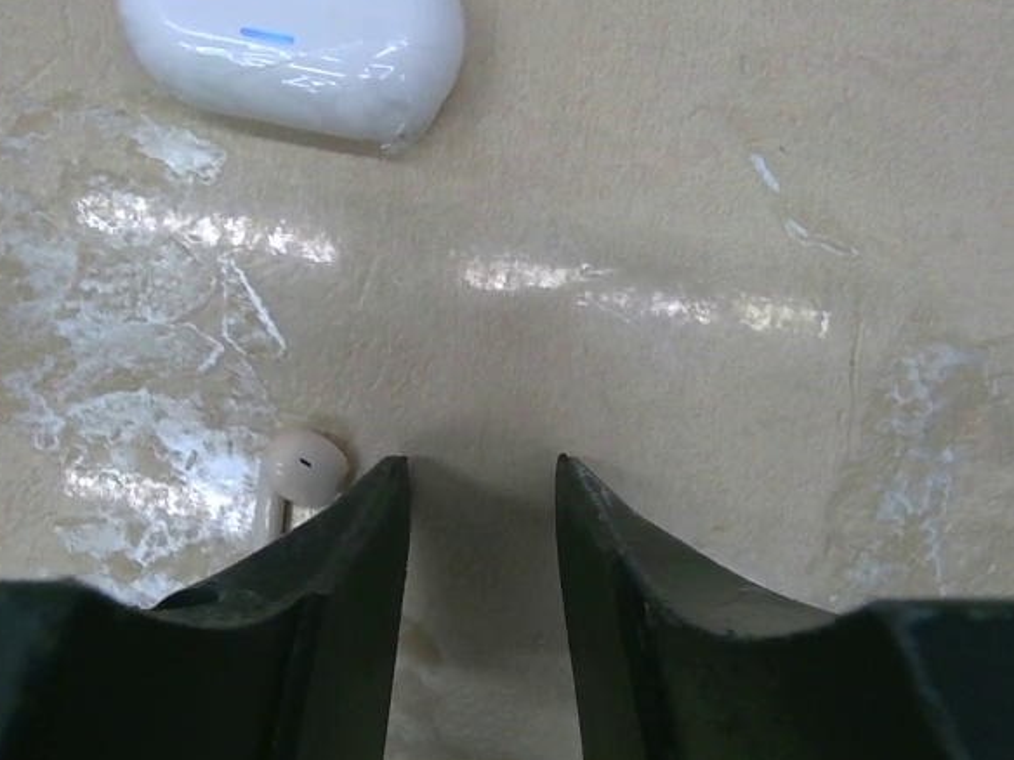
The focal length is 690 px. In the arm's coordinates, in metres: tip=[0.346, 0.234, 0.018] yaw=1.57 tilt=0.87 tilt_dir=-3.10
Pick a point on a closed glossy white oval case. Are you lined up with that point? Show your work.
Closed glossy white oval case: at (292, 42)
Where the gripper would land if it went straight down: (482, 470)
Gap right in the image ≈ -0.033 m
Gap up in the image ≈ 0.082 m
Image right, in the arm's axes = (cos(yaw), sin(yaw)) = (cos(1.57), sin(1.57)) = (0.001, 1.000)
Image up, in the arm's axes = (-sin(yaw), cos(yaw)) = (-1.000, 0.001)
Move = gap right * image right + gap up * image up = -0.033 * (0.001, 1.000) + 0.082 * (-1.000, 0.001) = (-0.082, -0.033) m
New position = tip + move = (0.346, 0.234) + (-0.082, -0.033) = (0.264, 0.201) m
Distance to move = sqrt((-0.082)^2 + (-0.033)^2) = 0.088 m
Lined up (within 0.02 m)? 0.088 >= 0.02, so no
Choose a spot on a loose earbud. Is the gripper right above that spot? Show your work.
Loose earbud: at (304, 467)
Where the gripper would land if it went straight down: (482, 470)
Gap right in the image ≈ -0.040 m
Gap up in the image ≈ 0.001 m
Image right, in the arm's axes = (cos(yaw), sin(yaw)) = (cos(1.57), sin(1.57)) = (0.001, 1.000)
Image up, in the arm's axes = (-sin(yaw), cos(yaw)) = (-1.000, 0.001)
Move = gap right * image right + gap up * image up = -0.040 * (0.001, 1.000) + 0.001 * (-1.000, 0.001) = (-0.001, -0.040) m
New position = tip + move = (0.346, 0.234) + (-0.001, -0.040) = (0.345, 0.194) m
Distance to move = sqrt((-0.001)^2 + (-0.040)^2) = 0.040 m
Lined up (within 0.02 m)? 0.040 >= 0.02, so no
